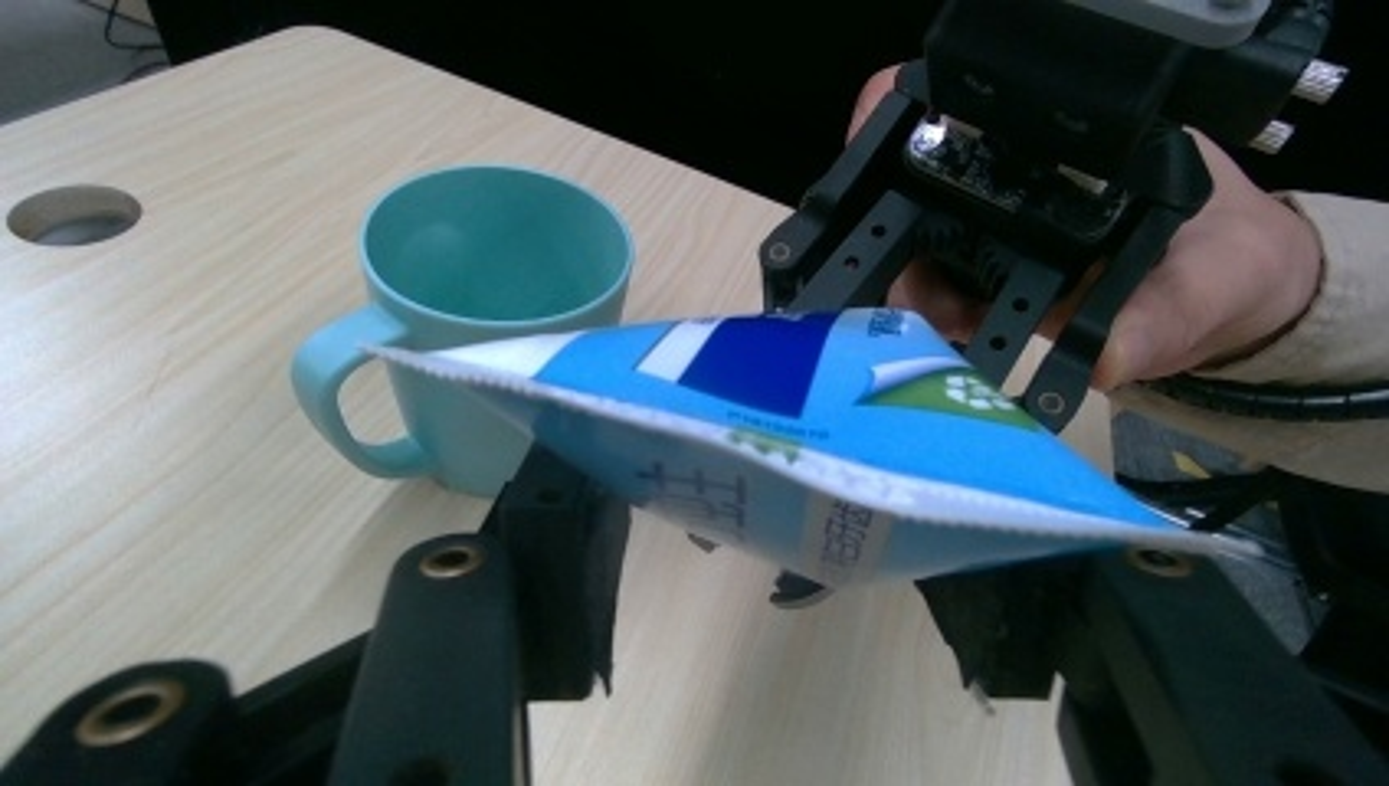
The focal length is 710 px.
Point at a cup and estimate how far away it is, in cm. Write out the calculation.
Location: (493, 253)
Edge pixels: (384, 478), (541, 171)
Size in the image = √((541 - 384)² + (478 - 171)²) = 345 px
True size ≈ 12.3 cm
Distance = focal length · true size / size in the image = 710 · 12.3 / 345 = 25.3 cm
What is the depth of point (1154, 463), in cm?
136.2
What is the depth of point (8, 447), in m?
0.253
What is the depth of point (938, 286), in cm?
19.8
